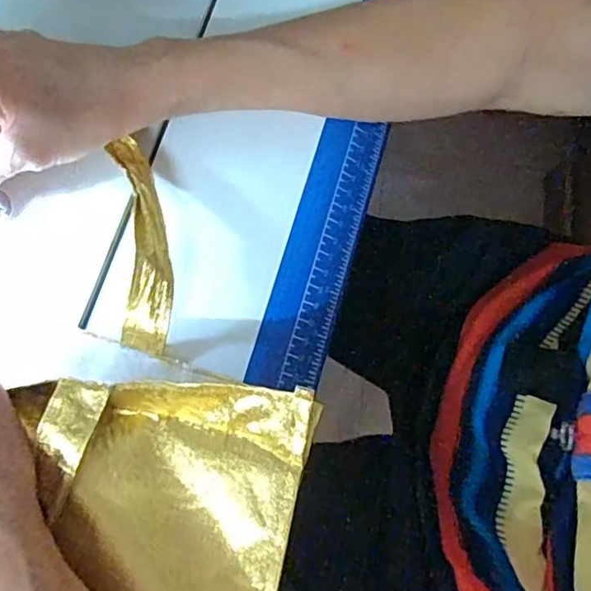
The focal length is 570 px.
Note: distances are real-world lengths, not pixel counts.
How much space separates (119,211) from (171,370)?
9.2 centimetres

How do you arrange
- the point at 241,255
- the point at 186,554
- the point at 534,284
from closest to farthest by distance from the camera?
the point at 186,554 < the point at 241,255 < the point at 534,284

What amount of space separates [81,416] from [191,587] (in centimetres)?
9.2

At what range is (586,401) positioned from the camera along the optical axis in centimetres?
29.6

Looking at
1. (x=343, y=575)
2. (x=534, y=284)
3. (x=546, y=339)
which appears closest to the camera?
(x=546, y=339)

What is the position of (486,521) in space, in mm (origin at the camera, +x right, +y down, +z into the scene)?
(116, 134, 367)

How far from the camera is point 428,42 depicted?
28.7cm

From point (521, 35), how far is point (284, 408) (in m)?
0.225

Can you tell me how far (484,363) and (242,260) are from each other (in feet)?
0.624

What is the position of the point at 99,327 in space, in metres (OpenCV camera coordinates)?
(-0.103, 0.015, 0.307)

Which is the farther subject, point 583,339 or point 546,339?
point 546,339

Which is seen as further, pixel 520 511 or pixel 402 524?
pixel 402 524

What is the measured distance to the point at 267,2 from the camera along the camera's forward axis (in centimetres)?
34.1

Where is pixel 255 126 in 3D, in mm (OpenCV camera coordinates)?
(-23, -98, 320)

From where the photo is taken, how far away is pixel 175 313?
1.022 feet

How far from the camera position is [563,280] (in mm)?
397

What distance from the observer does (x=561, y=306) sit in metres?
0.382

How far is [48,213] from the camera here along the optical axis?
12.46 inches

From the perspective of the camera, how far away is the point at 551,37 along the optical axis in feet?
0.920

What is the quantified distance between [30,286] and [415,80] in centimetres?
23.5

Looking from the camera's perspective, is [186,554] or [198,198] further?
[198,198]

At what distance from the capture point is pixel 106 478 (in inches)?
11.23

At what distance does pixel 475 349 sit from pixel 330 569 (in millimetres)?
223
